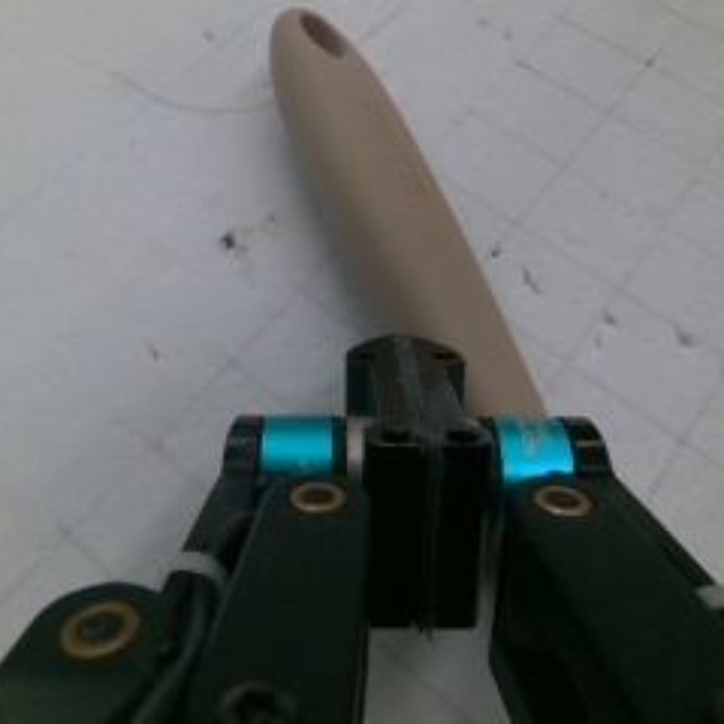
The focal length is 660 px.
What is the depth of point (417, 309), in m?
0.097
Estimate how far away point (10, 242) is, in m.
0.129
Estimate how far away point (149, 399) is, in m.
0.116
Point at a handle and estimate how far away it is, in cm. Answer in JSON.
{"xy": [363, 164], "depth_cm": 10.2}
